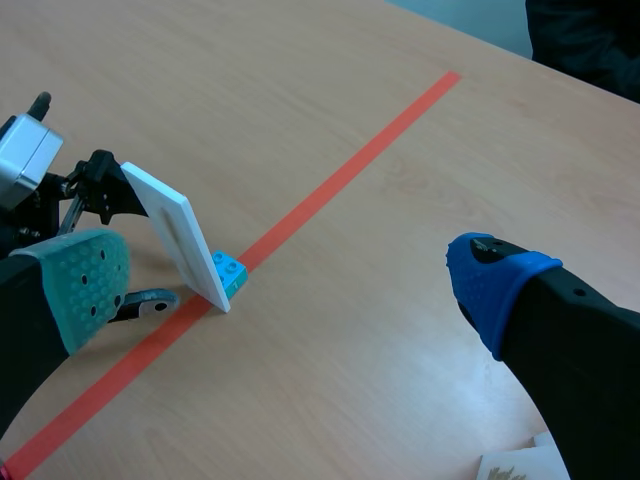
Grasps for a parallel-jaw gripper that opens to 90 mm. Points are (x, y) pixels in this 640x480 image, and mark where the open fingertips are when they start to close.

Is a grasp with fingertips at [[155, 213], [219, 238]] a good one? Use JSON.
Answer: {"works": false, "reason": "finger_hits_object"}

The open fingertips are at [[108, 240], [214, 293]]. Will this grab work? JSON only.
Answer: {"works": false, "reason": "misses"}

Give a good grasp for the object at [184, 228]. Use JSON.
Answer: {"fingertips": [[145, 229], [191, 199]]}

